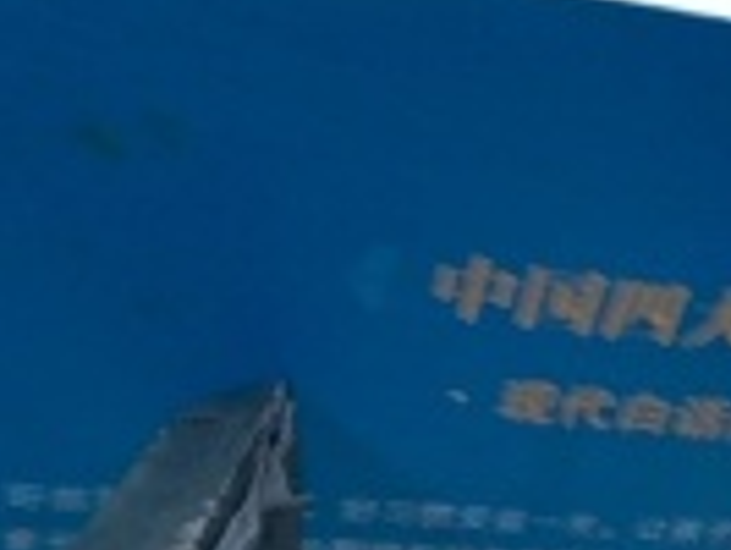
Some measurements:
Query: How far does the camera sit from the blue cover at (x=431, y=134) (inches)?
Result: Maybe 3.9 in.
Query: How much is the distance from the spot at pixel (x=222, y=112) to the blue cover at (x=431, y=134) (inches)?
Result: It's about 0.7 in.
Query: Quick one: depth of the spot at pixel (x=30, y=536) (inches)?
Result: Looks like 4.7 in.
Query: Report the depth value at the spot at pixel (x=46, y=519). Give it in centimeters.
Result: The spot at pixel (x=46, y=519) sits about 11.8 cm away.
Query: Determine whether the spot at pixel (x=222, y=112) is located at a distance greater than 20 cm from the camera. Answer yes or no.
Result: No.
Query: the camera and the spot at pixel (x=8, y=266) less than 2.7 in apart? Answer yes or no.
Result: No.
